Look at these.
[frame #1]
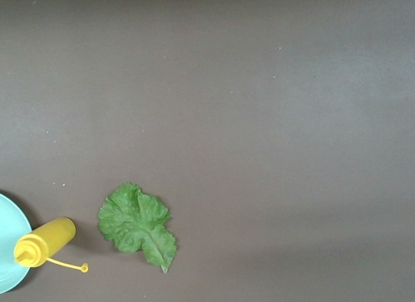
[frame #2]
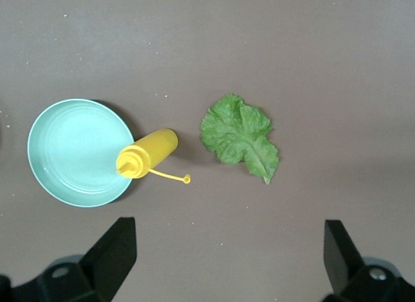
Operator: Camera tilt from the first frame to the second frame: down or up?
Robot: down
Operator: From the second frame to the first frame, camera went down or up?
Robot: up
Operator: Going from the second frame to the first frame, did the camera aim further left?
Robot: no
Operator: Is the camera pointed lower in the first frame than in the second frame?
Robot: no
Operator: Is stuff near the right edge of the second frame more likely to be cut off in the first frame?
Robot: no
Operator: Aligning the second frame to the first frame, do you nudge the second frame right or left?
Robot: left
